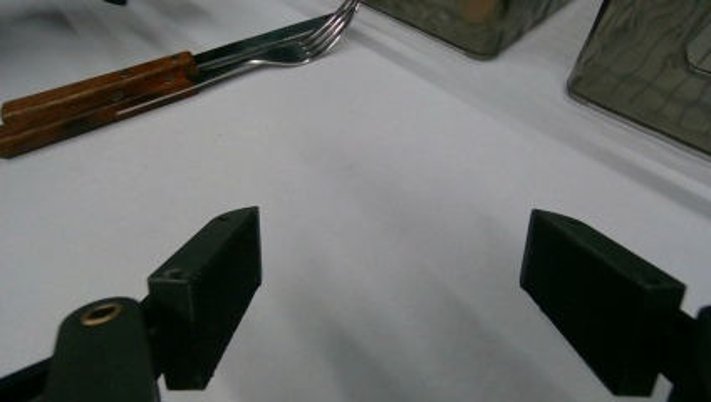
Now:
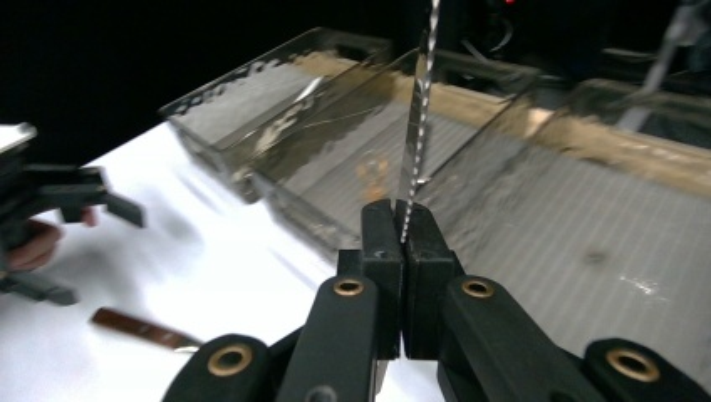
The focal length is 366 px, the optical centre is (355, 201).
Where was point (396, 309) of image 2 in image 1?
on the gripper
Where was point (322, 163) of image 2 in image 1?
out of view
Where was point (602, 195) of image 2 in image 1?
out of view
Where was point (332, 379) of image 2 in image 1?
on the gripper
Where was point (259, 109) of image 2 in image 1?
out of view
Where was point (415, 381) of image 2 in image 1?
[564, 155]
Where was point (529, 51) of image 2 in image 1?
out of view
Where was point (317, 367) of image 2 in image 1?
on the gripper
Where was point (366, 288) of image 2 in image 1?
on the gripper
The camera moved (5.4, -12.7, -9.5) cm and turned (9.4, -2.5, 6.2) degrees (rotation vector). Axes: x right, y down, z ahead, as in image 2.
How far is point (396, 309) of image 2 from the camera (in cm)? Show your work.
In image 1: it moves with the camera, so can't triangulate
Depth ≈ 7.7 cm
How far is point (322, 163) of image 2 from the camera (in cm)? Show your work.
In image 1: out of view, so can't triangulate
Depth ≈ 40.6 cm
